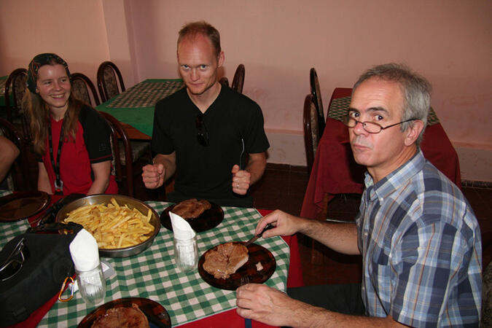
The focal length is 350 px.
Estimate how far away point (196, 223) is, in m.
1.69
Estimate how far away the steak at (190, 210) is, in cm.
174.5
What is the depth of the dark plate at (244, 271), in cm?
137.3
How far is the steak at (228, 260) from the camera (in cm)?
140.9
